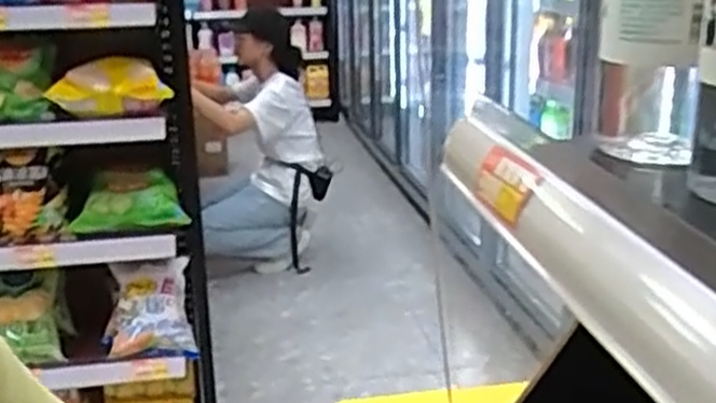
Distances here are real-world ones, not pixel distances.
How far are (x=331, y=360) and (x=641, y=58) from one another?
86.91 inches

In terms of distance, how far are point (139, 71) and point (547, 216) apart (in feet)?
4.238

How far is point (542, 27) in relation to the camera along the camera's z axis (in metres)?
2.731

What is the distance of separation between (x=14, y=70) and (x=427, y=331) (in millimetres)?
1498

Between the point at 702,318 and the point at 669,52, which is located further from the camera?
the point at 669,52

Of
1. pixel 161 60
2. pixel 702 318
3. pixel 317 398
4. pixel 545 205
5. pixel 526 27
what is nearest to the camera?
pixel 702 318

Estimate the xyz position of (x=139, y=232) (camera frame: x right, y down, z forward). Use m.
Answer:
(-0.399, 0.056, 1.558)

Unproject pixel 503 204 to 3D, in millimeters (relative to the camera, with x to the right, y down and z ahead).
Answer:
(61, 1, 364)

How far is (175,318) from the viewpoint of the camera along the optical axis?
1.646 m

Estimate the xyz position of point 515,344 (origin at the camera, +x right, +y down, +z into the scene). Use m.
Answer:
(0.499, 0.451, 2.711)

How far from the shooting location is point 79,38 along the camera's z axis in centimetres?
154.6

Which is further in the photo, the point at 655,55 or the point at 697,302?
the point at 655,55

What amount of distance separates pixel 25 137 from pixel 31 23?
0.661ft

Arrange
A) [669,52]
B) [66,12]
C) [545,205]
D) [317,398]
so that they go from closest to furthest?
[545,205] < [669,52] < [66,12] < [317,398]

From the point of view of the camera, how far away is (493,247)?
2698mm

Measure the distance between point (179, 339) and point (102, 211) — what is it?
284 millimetres

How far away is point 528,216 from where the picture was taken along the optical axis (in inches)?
13.25

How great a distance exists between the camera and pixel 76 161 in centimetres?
160.1

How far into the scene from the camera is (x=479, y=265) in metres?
2.833

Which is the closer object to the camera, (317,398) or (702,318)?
(702,318)

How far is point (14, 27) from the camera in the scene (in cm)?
150.2

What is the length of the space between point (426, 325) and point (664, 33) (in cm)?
231.9

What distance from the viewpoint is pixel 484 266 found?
277.2 centimetres
